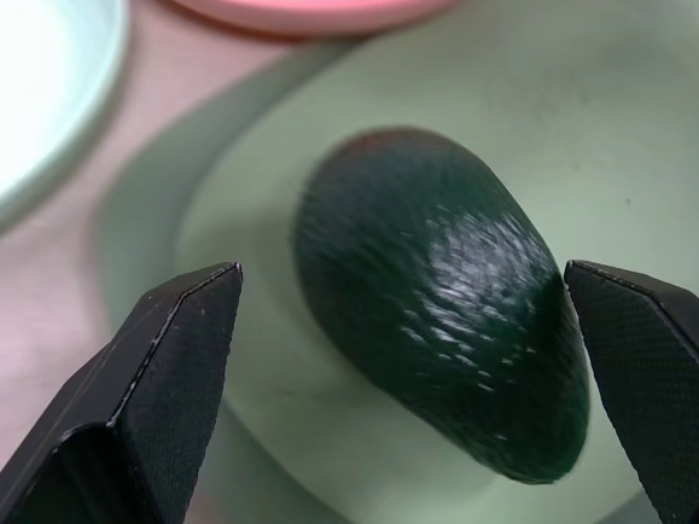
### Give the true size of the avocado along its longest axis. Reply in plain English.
The longest side of the avocado is approximately 8 centimetres.

